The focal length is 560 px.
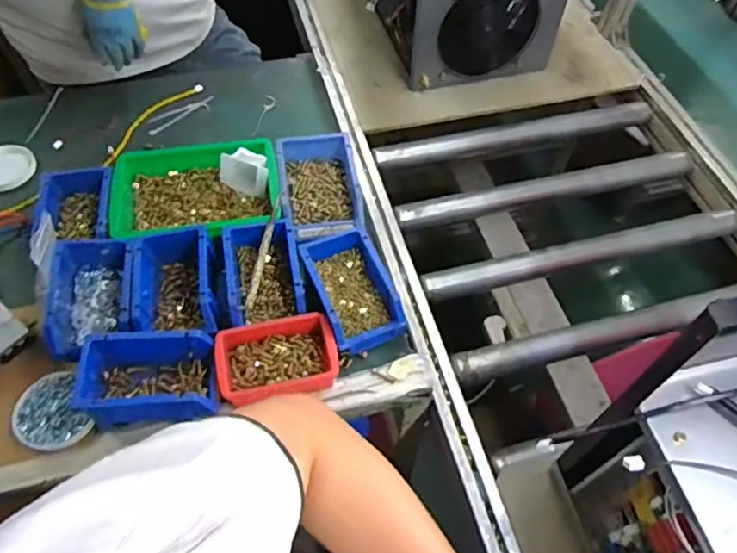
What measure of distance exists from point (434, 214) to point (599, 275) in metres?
0.80

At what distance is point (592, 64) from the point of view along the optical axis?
3.894 feet

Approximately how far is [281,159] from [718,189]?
813mm

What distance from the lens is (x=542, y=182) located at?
102.3cm

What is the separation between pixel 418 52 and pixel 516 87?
0.23 meters

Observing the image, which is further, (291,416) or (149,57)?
(149,57)

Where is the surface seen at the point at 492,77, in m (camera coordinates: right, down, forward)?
(0.255, -0.409, 1.143)

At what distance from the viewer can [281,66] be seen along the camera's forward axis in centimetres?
116.0

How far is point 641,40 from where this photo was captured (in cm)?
143.6

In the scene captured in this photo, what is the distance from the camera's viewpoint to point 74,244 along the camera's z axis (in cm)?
77.1

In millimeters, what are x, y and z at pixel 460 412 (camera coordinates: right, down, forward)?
(124, 183, 750)

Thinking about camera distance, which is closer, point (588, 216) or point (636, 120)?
point (636, 120)

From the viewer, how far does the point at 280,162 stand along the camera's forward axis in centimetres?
87.5

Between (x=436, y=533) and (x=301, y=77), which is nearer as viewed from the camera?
(x=436, y=533)

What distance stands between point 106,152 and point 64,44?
34.8cm

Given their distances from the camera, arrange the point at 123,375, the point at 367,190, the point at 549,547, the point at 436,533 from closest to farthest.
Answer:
the point at 436,533 → the point at 549,547 → the point at 123,375 → the point at 367,190

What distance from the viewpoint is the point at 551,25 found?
107.0cm

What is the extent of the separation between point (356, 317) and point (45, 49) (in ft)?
2.98

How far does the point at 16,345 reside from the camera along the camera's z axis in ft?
2.44

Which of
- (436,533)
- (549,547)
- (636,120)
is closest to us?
(436,533)

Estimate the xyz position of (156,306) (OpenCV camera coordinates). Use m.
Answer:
(-0.299, 0.042, 0.787)

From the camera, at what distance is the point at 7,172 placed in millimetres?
954

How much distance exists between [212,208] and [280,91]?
33.6 centimetres
